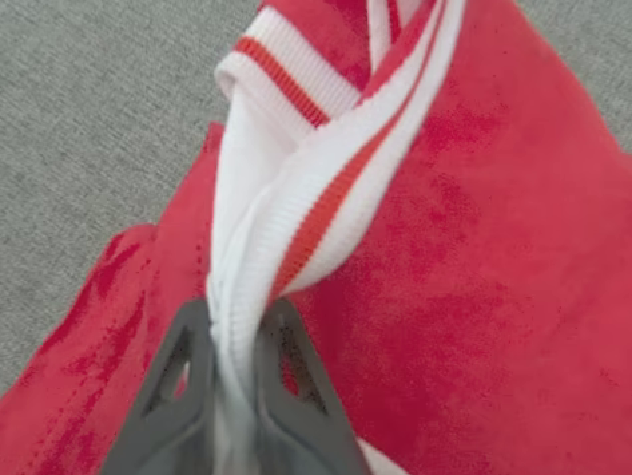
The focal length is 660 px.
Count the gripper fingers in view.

Two

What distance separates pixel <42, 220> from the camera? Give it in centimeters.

16.9 cm.

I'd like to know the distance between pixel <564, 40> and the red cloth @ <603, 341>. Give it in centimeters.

8.6 cm.

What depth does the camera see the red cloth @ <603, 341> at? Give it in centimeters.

15.3 cm.

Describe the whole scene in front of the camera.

A red piece of fabric with white ribbed trim lies crumpled on a grey textured surface. The trim has a red stripe running along it and is twisted. Two dark gripper fingers reach in from the bottom edge and are closed around part of the trim.

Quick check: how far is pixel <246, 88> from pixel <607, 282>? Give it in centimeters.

9.5 cm.

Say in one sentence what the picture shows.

A dark two-fingered gripper pinches the white, red-striped trim of a red fabric item on a grey surface.

